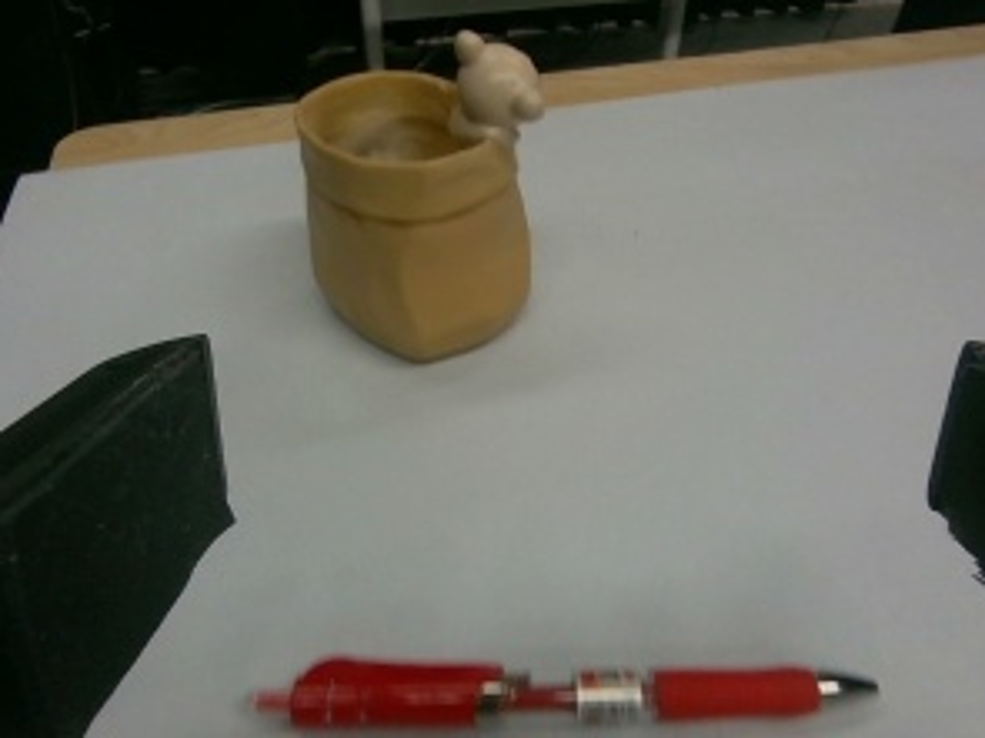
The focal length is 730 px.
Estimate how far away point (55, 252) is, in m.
0.317
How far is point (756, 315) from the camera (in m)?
0.291
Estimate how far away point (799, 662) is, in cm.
18.7
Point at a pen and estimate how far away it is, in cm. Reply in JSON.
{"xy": [352, 692], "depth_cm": 17.0}
